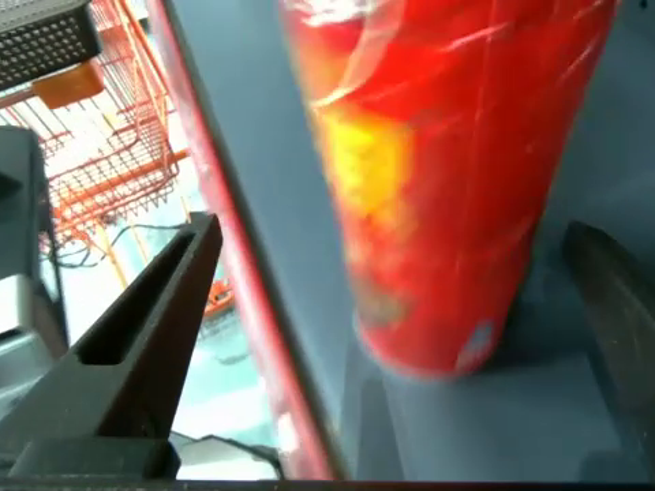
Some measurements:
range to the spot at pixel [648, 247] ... 21.7 centimetres
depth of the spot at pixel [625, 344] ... 8.9 centimetres
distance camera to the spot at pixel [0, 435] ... 6.7 centimetres
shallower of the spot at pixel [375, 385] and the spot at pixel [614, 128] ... the spot at pixel [375, 385]
